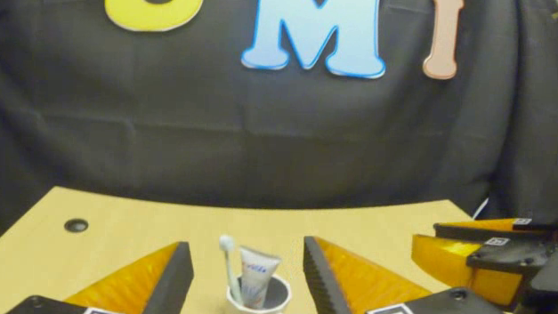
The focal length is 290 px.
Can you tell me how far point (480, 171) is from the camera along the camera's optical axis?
110.6cm

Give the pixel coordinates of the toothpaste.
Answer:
[259, 276]

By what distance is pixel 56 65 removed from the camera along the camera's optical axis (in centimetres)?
71.9

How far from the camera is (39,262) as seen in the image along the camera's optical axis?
1.320ft

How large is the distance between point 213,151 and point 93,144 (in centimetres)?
43.4

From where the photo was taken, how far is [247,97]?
87.2 centimetres

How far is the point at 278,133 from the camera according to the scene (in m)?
0.923

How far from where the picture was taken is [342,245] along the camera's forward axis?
69.7 centimetres

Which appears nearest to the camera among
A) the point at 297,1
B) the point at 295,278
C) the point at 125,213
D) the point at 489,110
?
the point at 295,278

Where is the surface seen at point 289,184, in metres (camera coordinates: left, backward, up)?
(-0.039, -0.985, -0.111)

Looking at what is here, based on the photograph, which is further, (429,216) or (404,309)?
(429,216)

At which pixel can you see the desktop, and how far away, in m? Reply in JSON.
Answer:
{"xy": [123, 239], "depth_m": 0.582}

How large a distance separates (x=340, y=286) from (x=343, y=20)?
0.926m

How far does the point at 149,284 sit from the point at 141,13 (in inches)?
37.17

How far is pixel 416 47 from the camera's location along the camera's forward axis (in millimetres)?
877

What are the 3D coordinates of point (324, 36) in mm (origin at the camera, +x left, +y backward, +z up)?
(-159, -836, 442)

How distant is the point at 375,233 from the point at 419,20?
851 millimetres

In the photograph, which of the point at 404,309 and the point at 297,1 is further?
the point at 297,1

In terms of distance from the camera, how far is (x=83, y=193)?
719mm
